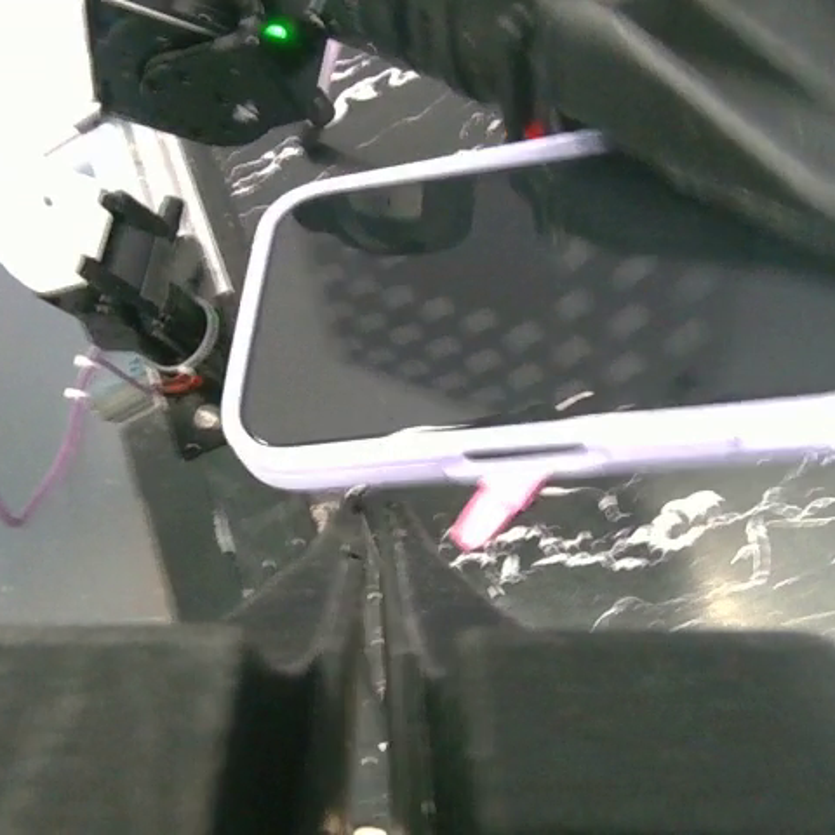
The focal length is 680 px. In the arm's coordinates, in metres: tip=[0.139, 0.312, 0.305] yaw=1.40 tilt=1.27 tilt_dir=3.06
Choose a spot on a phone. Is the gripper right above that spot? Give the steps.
Phone: at (512, 308)
Spot straight below the gripper: (373, 515)
Offset right in the picture ≈ 0.036 m
Offset up in the picture ≈ 0.031 m
Picture right, in the arm's axes = (cos(yaw), sin(yaw)) = (cos(1.40), sin(1.40)) = (0.170, 0.985)
Picture up, in the arm's axes = (-sin(yaw), cos(yaw)) = (-0.985, 0.170)
Move = offset right · picture right + offset up · picture up = 0.036 · (0.170, 0.985) + 0.031 · (-0.985, 0.170) = (-0.024, 0.041) m
Goal = tip + move = (0.139, 0.312) + (-0.024, 0.041) = (0.115, 0.353) m
Distance to move = √((-0.024)² + 0.041²) = 0.048 m
Lined up (within 0.02 m)? 0.048 ≥ 0.02, so no
